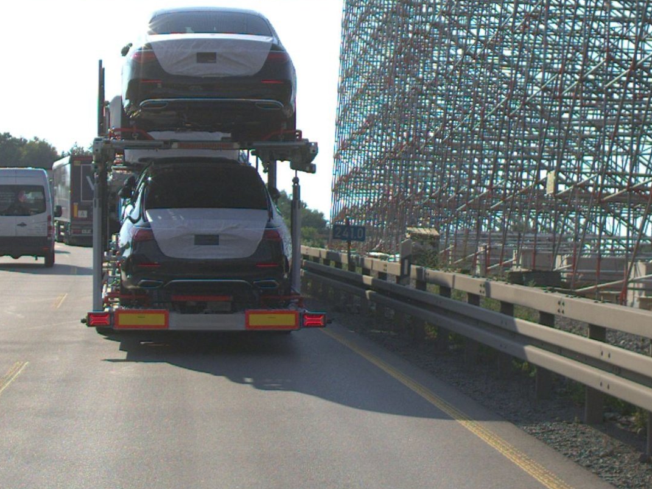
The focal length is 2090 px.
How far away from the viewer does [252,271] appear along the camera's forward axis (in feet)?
76.2

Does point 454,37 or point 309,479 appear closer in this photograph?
point 309,479

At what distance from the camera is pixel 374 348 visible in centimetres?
2347

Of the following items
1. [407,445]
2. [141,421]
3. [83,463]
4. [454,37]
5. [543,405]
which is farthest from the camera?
[454,37]

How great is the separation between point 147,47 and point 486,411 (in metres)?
9.65

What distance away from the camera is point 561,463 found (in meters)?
12.9

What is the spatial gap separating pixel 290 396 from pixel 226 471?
498cm

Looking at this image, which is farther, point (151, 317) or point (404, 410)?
point (151, 317)

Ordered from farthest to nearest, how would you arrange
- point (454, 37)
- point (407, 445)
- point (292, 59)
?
1. point (454, 37)
2. point (292, 59)
3. point (407, 445)

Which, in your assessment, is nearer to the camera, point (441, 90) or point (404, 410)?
point (404, 410)

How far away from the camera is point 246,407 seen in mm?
16292

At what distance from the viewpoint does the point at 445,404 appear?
55.0ft

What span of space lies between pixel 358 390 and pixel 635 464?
547 cm

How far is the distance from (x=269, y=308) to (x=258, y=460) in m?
9.47

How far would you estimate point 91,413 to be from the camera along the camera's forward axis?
1580cm

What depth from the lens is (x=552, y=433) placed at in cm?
1472

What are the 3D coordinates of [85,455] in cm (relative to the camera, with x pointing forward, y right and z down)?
(1312, -152, 132)

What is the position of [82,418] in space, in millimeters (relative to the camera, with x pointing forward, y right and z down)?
(15305, -1791, 1274)

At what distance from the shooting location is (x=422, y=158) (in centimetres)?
7837

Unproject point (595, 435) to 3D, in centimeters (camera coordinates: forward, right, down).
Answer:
(1456, 187, 131)

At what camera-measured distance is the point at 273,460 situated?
509 inches

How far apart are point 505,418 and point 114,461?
3.88 m

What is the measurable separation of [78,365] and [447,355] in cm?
405
